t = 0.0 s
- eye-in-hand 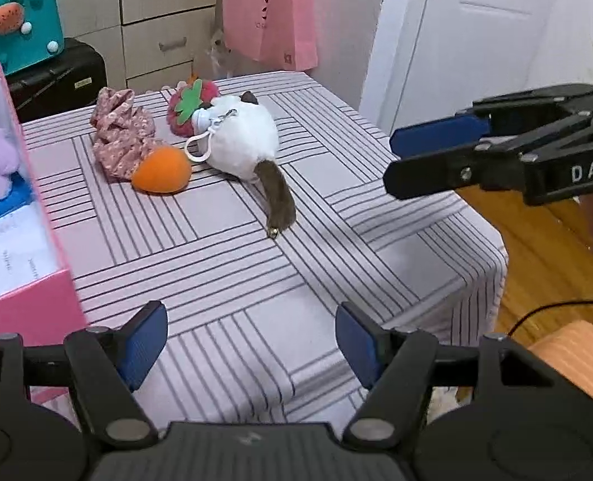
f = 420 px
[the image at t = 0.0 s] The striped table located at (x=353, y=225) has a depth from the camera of 37.3 cm.
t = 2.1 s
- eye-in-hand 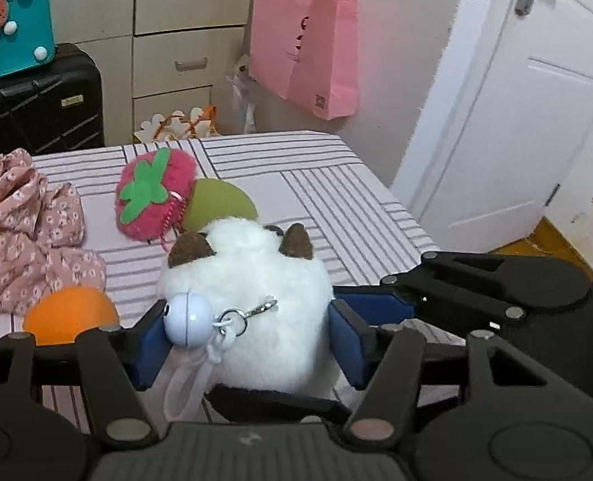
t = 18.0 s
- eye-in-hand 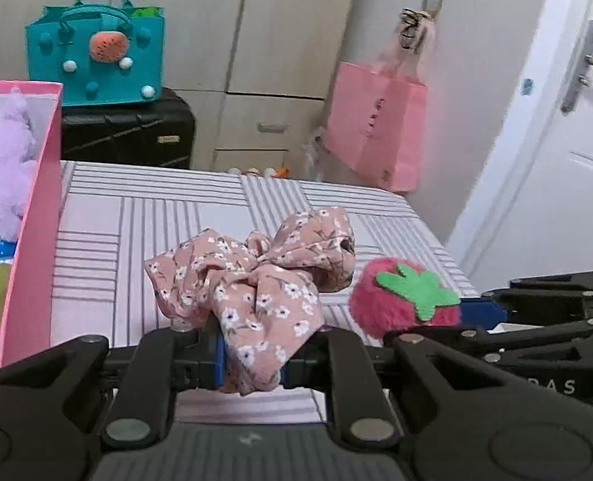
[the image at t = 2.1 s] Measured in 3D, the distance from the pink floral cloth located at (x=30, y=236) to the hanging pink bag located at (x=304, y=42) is 76.7 cm.
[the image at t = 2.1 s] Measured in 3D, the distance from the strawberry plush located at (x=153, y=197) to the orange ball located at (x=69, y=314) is 9.8 cm.
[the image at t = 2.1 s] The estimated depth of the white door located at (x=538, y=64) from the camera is 77.3 cm.
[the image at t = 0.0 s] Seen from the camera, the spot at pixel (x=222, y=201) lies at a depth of 36.8 cm.
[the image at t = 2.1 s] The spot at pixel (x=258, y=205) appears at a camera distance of 32.2 cm.
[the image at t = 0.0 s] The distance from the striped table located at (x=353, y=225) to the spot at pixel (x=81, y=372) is 31.4 cm.
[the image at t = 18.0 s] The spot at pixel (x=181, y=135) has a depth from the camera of 90.5 cm.
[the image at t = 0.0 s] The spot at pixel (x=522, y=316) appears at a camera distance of 117.3 cm.
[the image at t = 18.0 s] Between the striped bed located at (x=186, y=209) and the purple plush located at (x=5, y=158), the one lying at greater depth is the striped bed.
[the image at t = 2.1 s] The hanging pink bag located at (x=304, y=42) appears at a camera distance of 81.9 cm.
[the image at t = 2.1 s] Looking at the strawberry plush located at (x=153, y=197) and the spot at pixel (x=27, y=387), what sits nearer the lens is the spot at pixel (x=27, y=387).
